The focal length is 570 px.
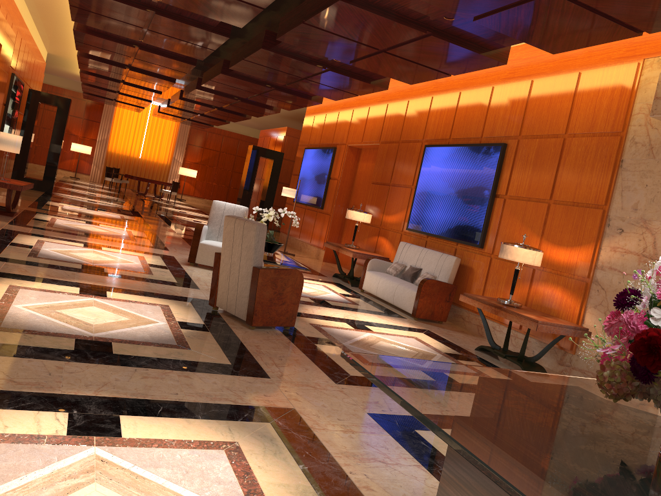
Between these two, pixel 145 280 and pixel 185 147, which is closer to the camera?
pixel 145 280

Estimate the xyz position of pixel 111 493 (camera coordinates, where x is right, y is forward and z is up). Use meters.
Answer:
(-0.84, 2.19, -1.02)

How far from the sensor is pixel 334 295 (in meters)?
8.27

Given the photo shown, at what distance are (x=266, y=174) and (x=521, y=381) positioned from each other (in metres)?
15.6

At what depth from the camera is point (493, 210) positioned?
772 cm

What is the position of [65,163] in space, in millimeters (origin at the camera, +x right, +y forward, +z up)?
(-11746, 25355, 2749)

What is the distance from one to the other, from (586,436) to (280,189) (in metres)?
17.8

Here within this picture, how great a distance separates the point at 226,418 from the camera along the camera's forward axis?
3.11 m

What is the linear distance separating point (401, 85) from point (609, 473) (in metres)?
9.97

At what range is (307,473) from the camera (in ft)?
8.84

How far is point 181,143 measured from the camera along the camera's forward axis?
26983mm

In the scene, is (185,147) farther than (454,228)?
Yes

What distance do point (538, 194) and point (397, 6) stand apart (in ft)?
9.48

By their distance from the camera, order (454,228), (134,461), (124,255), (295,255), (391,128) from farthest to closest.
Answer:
(295,255) > (391,128) > (454,228) > (124,255) > (134,461)

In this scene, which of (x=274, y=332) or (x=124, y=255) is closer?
(x=274, y=332)

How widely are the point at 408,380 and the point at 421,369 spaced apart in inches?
7.4

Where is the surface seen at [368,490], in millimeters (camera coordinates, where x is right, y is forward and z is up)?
(178, 2657, -1232)

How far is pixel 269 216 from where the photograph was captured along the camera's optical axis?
708 cm

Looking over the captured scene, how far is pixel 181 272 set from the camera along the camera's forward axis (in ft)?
24.1

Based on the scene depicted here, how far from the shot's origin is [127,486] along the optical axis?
88.7 inches

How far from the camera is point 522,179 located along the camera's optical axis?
732 cm

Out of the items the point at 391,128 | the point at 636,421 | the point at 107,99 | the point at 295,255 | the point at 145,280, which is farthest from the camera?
the point at 107,99

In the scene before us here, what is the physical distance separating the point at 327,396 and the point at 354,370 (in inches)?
31.9
